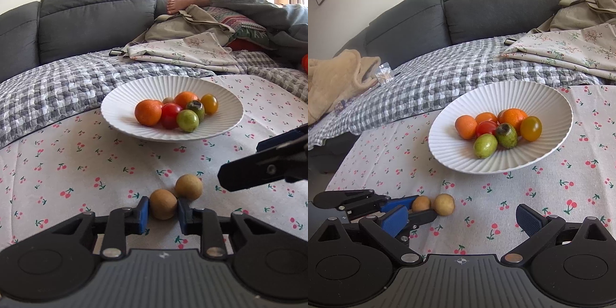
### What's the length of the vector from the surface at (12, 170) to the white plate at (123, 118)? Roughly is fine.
Around 20 cm

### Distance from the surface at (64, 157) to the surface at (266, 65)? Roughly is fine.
Around 70 cm

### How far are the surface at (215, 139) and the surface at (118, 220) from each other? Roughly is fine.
Around 20 cm

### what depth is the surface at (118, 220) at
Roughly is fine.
Around 9 cm

